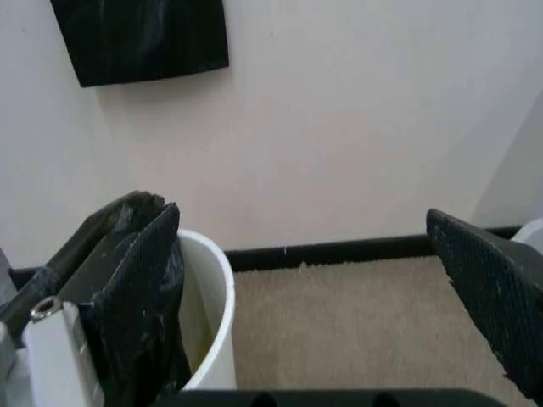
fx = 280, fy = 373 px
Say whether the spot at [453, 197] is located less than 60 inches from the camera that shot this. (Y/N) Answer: Y
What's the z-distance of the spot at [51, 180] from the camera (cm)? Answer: 67.5 centimeters
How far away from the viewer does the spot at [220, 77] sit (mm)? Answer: 578 millimeters
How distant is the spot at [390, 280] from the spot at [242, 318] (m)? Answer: 0.378 meters
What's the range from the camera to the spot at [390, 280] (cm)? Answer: 69.0 centimeters
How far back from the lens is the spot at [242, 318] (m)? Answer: 0.661 meters
